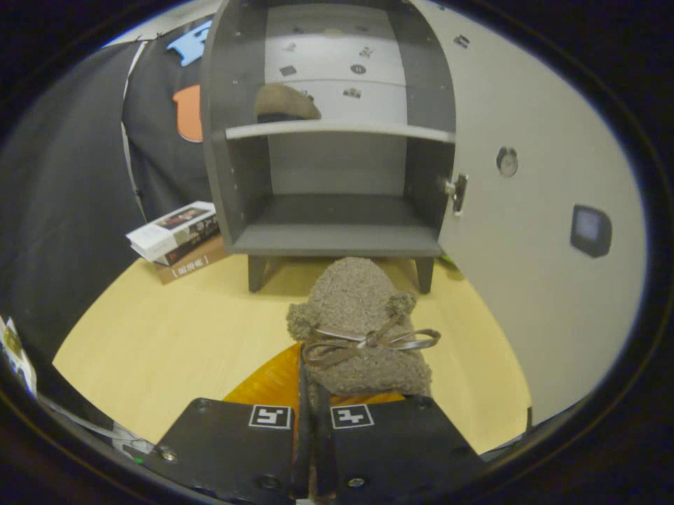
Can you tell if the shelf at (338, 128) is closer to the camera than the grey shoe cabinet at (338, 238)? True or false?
true

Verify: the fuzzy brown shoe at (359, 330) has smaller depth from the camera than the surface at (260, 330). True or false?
true

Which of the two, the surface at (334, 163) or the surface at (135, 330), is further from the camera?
the surface at (334, 163)

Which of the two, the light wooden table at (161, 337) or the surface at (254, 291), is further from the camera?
the surface at (254, 291)

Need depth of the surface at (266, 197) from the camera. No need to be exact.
528 millimetres

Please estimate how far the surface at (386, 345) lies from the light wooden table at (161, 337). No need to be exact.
408 millimetres

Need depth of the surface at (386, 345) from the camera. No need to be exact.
116 millimetres

